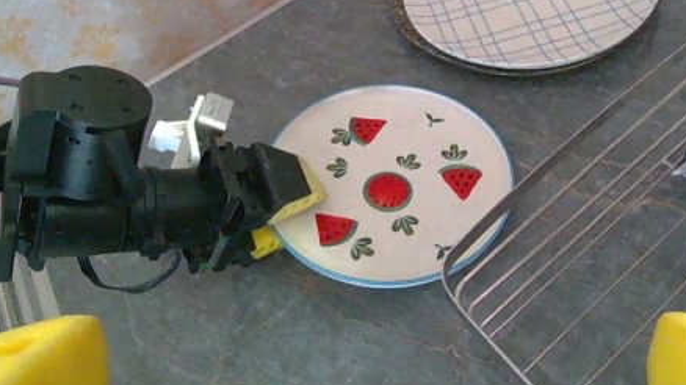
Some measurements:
would 21 inches of forward travel leave the gripper short of the dish rack @ (605,291)
Return a boolean. -> False
Gripper needs to go left or right to reach the dish rack @ (605,291)? -> Right.
